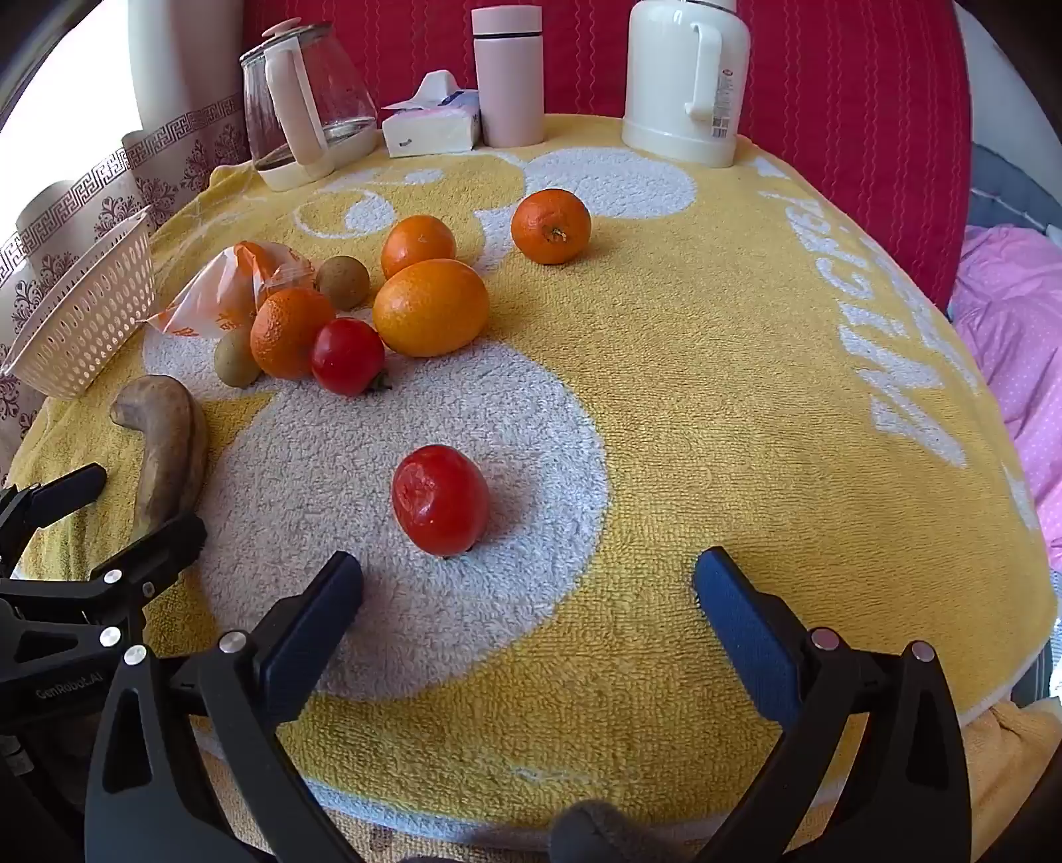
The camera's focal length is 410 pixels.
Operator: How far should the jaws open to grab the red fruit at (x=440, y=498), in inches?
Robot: I'd estimate 1.0 in.
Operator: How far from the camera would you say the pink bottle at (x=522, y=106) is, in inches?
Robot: Roughly 11.8 in from the viewpoint.
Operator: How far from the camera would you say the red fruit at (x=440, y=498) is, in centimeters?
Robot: The red fruit at (x=440, y=498) sits about 10.0 cm away.
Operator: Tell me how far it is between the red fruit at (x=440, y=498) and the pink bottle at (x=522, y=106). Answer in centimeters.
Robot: About 39.2 cm.
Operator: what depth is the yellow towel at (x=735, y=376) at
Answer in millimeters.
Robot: It's 150 mm away.
